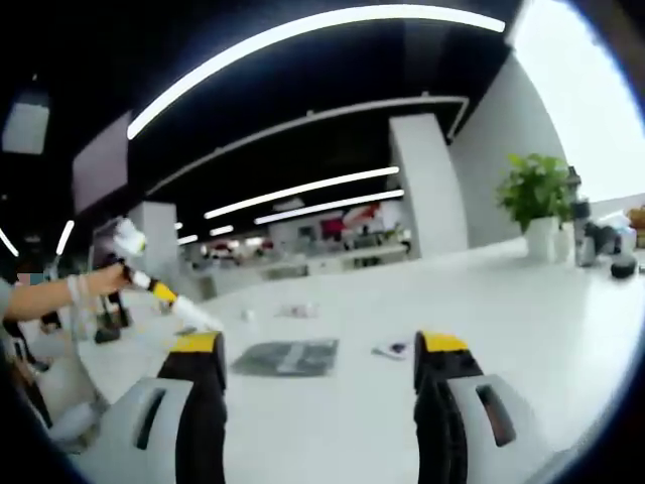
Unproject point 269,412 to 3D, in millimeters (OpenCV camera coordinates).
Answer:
(-53, 179, 166)

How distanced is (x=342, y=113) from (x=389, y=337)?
9.382 ft

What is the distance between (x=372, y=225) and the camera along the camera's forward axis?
5.152 m

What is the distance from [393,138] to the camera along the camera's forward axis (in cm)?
280.4

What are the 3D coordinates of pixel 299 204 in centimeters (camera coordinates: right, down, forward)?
(-53.0, -96.8, 551.4)

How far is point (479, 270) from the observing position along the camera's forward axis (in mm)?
549

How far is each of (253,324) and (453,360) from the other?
503 mm

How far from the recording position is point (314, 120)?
8.553 feet

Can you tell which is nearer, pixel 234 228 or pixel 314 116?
pixel 314 116

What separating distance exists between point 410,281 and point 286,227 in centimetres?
520.8

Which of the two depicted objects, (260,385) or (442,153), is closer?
(260,385)

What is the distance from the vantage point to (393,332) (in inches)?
12.71

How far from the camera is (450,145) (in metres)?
3.458

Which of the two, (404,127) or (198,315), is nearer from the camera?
(198,315)

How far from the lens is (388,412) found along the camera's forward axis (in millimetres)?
144

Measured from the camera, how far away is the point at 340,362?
10.27 inches

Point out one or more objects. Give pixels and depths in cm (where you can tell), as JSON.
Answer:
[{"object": "plant", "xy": [534, 191]}, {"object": "sachet pack", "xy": [288, 356], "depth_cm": 29.5}]

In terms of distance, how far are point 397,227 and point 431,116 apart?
9.783ft
